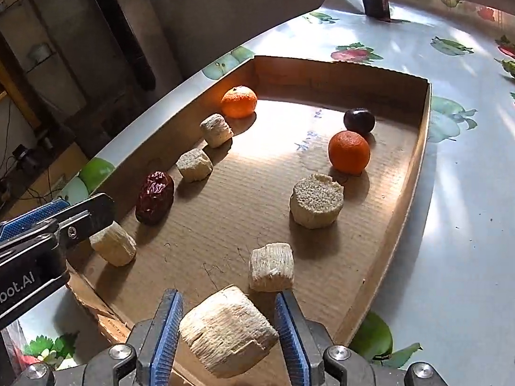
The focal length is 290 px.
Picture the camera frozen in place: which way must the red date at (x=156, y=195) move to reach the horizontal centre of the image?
right

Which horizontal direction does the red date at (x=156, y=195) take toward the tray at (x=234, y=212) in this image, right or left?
right

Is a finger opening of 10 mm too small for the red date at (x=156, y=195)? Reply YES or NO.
YES.

